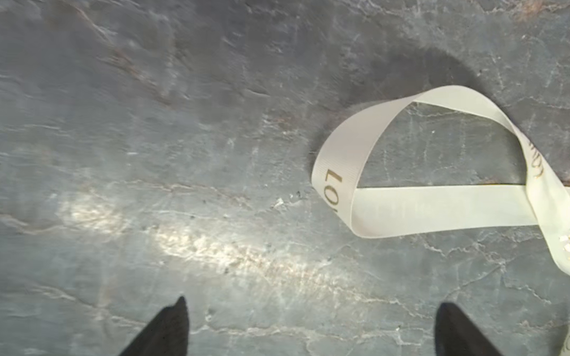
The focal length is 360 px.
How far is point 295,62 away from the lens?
166 mm

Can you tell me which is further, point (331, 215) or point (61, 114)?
point (331, 215)

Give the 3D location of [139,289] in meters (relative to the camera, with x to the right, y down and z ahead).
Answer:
(-0.069, 0.048, 0.184)

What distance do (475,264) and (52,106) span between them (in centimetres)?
24.4

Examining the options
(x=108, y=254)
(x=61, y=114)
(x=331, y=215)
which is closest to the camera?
(x=61, y=114)

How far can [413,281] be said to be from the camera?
223 millimetres

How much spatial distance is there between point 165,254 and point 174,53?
8.9 cm

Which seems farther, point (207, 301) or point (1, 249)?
point (207, 301)

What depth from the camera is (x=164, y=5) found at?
147 millimetres

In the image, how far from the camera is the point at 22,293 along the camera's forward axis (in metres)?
0.172

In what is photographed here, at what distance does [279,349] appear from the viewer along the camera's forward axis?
8.45 inches

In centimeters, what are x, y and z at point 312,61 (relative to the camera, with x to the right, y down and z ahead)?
(1.4, -5.4, 16.8)

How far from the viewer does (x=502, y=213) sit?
223mm

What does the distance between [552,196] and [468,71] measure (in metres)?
0.099

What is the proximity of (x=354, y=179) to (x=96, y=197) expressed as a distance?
0.377ft

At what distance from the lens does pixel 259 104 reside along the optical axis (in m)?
0.169

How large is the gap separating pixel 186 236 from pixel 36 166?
0.069 metres

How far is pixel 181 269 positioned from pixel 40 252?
0.198 ft

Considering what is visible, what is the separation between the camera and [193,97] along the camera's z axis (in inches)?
6.36

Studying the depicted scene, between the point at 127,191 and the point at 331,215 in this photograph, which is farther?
the point at 331,215

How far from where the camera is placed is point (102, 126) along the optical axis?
0.515 ft

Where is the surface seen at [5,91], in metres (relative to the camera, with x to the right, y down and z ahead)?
(-0.111, -0.033, 0.145)

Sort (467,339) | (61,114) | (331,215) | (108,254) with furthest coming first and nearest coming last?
(331,215), (108,254), (61,114), (467,339)
